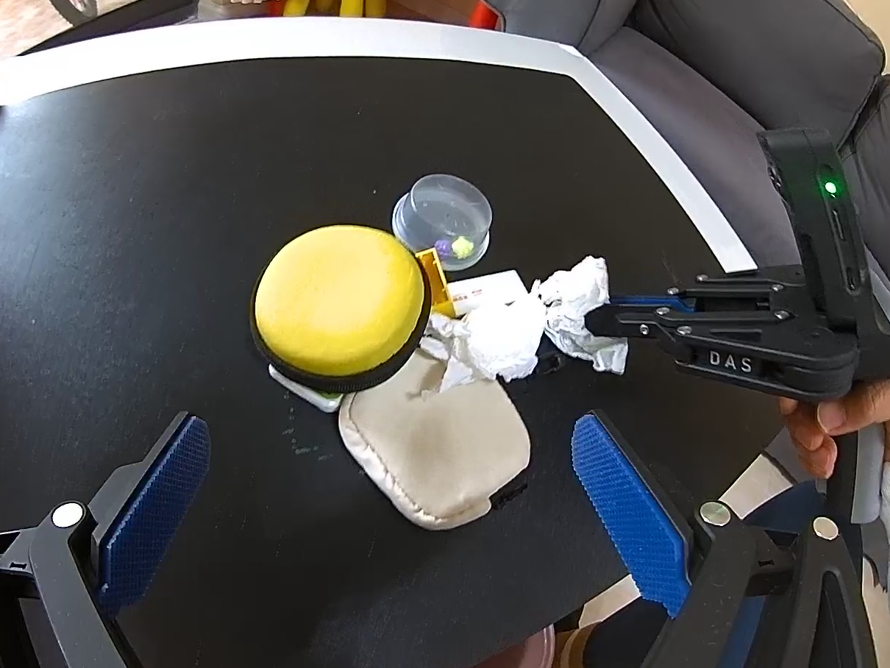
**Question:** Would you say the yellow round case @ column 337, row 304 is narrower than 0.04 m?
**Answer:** no

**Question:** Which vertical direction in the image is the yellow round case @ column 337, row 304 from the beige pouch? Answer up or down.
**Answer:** up

